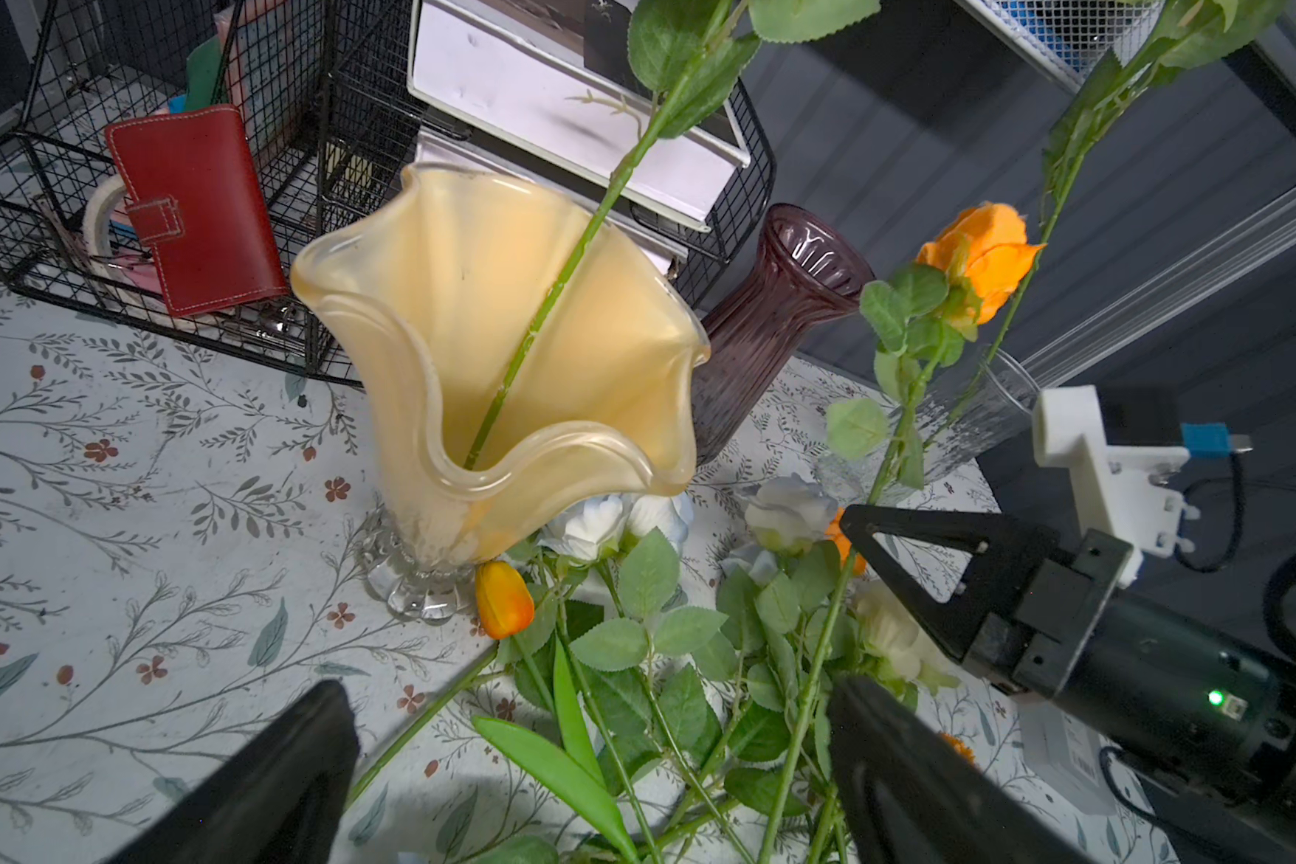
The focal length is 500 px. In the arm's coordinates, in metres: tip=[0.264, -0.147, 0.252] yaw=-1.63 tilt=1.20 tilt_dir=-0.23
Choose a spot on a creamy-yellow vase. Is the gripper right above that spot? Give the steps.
Creamy-yellow vase: at (415, 408)
Spot straight below the gripper: (404, 802)
Offset right in the image ≈ -0.045 m (measured parallel to the ground, though from here the point appears right of the landing spot)
Offset up in the image ≈ 0.070 m
Image right, in the arm's axes = (cos(yaw), sin(yaw)) = (cos(-1.63), sin(-1.63)) = (-0.059, -0.998)
Image up, in the arm's axes = (-sin(yaw), cos(yaw)) = (0.998, -0.059)
Move = offset right × image right + offset up × image up = -0.045 × (-0.059, -0.998) + 0.070 × (0.998, -0.059) = (0.073, 0.041) m
New position = tip + move = (0.264, -0.147) + (0.073, 0.041) = (0.337, -0.106) m
Distance to move = √(0.073² + 0.041²) = 0.084 m
Lined up (within 0.02 m)? 0.084 ≥ 0.02, so no
